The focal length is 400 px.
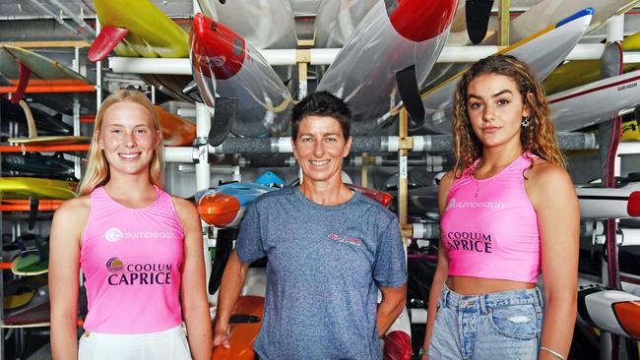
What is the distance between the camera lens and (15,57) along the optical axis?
7.62 ft

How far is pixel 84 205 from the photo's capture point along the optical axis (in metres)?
1.18

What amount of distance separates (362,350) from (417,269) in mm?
1587

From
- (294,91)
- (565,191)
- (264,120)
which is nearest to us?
(565,191)

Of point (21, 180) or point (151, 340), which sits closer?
point (151, 340)

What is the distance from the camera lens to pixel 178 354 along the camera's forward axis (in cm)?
117

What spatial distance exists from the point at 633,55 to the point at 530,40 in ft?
2.37

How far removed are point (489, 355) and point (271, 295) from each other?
629 millimetres

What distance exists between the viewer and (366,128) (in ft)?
7.13

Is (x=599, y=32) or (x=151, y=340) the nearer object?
(x=151, y=340)

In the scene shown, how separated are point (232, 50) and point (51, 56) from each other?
108 inches

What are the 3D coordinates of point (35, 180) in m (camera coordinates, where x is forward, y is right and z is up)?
(2.51, -1.77, 0.00)

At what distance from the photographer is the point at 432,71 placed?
2246mm

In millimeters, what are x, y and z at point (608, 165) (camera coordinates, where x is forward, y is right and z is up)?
(1953, 1399, 69)

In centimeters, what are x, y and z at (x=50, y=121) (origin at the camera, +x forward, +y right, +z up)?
(323, -215, 47)

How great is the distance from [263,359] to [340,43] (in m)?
1.52

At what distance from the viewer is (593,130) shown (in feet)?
8.16

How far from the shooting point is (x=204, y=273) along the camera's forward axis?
51.1 inches

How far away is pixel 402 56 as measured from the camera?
1.58 meters

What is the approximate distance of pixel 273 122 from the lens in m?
2.10

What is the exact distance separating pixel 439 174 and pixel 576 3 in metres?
1.30

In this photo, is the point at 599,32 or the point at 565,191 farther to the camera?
the point at 599,32

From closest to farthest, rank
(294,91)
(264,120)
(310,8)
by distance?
1. (264,120)
2. (294,91)
3. (310,8)
